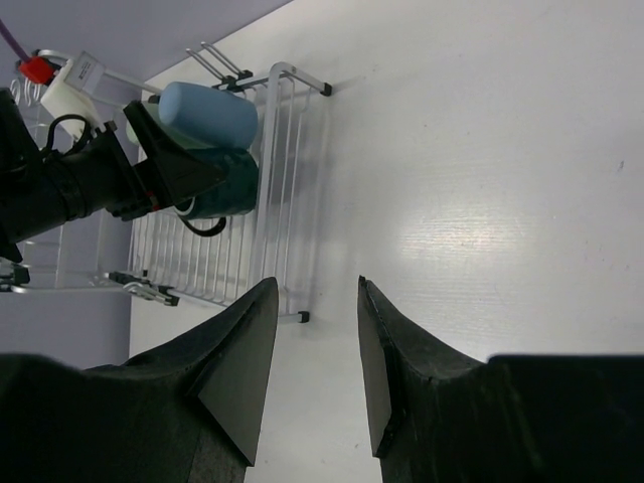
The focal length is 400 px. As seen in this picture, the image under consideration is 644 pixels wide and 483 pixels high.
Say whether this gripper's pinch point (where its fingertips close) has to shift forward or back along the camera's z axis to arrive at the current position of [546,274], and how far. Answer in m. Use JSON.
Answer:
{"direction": "forward", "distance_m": 0.195}

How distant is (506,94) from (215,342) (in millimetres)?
384

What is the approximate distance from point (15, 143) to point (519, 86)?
0.43 m

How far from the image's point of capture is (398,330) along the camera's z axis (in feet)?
0.31

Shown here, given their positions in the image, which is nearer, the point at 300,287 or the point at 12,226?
the point at 12,226

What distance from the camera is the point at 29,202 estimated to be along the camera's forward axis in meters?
0.32

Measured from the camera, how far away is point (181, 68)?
2.424 feet

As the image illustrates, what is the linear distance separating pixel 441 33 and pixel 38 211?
423mm

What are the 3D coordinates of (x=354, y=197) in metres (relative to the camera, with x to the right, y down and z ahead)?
(0.030, -0.050, 0.477)

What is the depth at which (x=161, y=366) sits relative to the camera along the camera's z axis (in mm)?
69

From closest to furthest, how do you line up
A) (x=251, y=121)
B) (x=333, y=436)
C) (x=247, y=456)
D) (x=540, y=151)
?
(x=247, y=456) → (x=540, y=151) → (x=333, y=436) → (x=251, y=121)

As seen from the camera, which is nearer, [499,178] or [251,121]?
[499,178]

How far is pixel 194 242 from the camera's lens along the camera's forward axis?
2.213 ft

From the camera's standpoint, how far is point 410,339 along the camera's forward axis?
0.09 meters

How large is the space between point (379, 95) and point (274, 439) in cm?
46.6

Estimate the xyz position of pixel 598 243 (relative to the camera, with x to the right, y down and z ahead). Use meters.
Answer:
(0.221, 0.003, 0.322)

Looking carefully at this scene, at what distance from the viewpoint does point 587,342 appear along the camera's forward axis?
1.056ft

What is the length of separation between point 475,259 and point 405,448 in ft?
1.13

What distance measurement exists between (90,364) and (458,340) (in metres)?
0.73

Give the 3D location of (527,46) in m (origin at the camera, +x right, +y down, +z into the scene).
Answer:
(0.185, -0.180, 0.365)

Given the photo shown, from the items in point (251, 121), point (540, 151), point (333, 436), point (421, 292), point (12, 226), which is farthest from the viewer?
point (251, 121)

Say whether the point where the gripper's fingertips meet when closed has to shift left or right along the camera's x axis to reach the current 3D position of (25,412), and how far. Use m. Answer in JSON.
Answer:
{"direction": "left", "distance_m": 0.021}

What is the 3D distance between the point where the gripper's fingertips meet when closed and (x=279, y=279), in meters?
0.40

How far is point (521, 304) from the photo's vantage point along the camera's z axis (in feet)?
1.16

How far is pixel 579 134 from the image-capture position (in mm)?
335

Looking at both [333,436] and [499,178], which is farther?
[333,436]

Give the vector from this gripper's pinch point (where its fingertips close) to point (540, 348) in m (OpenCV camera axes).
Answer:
(0.190, 0.077, 0.194)
